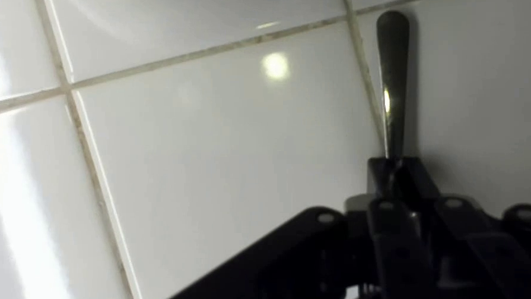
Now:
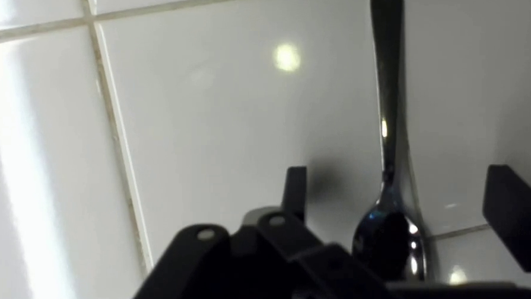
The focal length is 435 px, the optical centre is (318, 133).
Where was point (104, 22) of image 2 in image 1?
[81, 89]
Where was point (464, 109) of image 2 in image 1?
[451, 142]
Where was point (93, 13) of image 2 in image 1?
[70, 81]
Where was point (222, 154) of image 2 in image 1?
[211, 210]
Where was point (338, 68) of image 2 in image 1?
[320, 113]
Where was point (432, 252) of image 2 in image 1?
hidden
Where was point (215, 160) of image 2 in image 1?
[205, 217]
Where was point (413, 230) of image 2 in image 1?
hidden
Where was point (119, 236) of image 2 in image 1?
out of view
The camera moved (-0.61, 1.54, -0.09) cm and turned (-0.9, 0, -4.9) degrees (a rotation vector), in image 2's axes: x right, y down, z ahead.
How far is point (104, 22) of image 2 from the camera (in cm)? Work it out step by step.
Same point in image 1: (81, 89)
Lens distortion: small
With the camera's turn undone = (81, 89) rotated by (0.9, 0, 4.9) degrees = (85, 62)
Disparity in y = 62 − 22 = 40 px
Pixels from centre = 62 − 133 = -71 px
Depth = (focal length × move down − pixels from centre × move ahead) / disparity = (435 × 1.54 − (-71) × (-0.09)) / 40 = (669.9 − 6.39) / 40 = 663.51 / 40 = 16.6 cm
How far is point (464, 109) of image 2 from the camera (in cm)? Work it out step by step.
Same point in image 1: (451, 142)
Lens distortion: small
With the camera's turn undone = (451, 142) rotated by (0.9, 0, 4.9) degrees = (450, 146)
Disparity in y = 146 − 109 = 37 px
Pixels from centre = 146 − 133 = 13 px
Depth = (focal length × move down − pixels from centre × move ahead) / disparity = (435 × 1.54 − 13 × (-0.09)) / 37 = (669.9 − (-1.17)) / 37 = 671.07 / 37 = 18.1 cm
